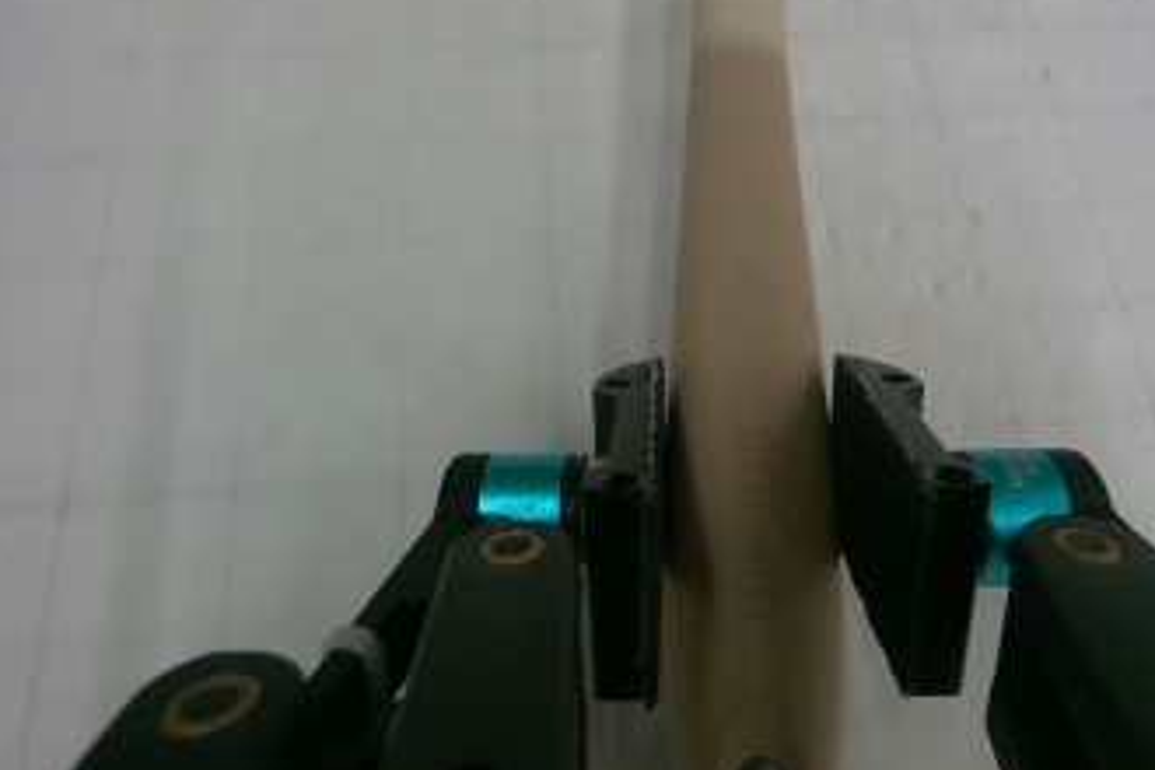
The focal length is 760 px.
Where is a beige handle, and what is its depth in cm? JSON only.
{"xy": [750, 649], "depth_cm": 8.0}
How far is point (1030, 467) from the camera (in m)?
0.075
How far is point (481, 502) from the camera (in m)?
0.077
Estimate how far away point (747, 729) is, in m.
0.078
